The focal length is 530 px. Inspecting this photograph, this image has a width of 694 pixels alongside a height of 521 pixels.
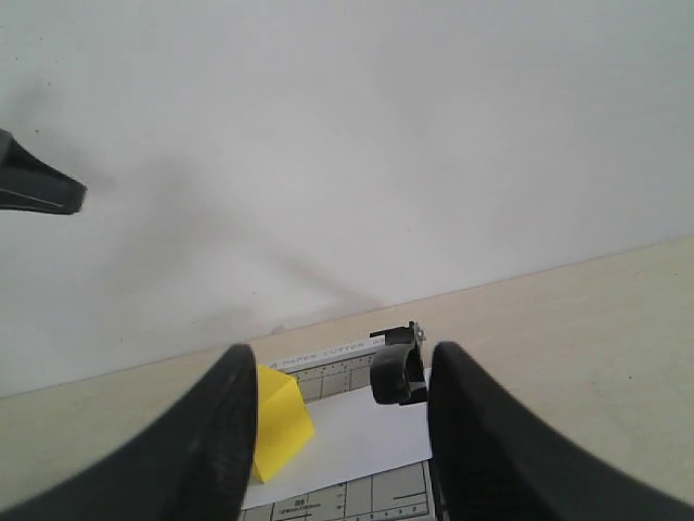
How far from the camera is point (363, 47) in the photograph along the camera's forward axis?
564 mm

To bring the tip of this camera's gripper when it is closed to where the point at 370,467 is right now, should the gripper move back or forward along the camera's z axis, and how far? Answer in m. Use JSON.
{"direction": "forward", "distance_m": 0.300}

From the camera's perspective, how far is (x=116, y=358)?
763mm

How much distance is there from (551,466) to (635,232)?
655 millimetres

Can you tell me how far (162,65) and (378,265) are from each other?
34.2 cm

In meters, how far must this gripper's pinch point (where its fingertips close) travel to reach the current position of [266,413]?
0.336

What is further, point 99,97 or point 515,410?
point 99,97

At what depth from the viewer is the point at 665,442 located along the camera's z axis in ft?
1.314

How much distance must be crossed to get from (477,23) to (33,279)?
2.076ft

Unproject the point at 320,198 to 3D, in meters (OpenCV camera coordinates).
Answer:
(-0.030, -0.046, 0.642)

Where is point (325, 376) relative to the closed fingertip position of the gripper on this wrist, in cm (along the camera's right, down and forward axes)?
(-1.9, 11.0, 42.5)

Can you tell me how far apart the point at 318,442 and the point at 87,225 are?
41.2 centimetres

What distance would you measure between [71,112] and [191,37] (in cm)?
16.9

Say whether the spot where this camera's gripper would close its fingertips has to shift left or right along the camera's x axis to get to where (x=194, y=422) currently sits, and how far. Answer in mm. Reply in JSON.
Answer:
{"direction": "left", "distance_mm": 23}

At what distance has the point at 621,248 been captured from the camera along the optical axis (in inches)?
25.73

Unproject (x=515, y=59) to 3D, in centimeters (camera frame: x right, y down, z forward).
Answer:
(17.8, -18.6, 56.3)

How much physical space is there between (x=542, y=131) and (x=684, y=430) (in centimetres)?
32.6

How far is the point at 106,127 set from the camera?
0.617 metres

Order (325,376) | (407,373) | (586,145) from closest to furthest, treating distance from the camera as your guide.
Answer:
(407,373)
(325,376)
(586,145)

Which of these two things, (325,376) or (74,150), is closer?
(325,376)

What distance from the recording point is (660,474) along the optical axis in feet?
1.237

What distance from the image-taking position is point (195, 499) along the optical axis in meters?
0.073

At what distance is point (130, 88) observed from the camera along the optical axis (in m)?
0.595

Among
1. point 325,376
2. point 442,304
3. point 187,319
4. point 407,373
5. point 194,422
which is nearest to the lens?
point 194,422

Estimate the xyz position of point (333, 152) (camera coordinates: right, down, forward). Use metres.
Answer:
(-0.014, -0.097, 0.616)

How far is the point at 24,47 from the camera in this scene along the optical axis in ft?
1.906
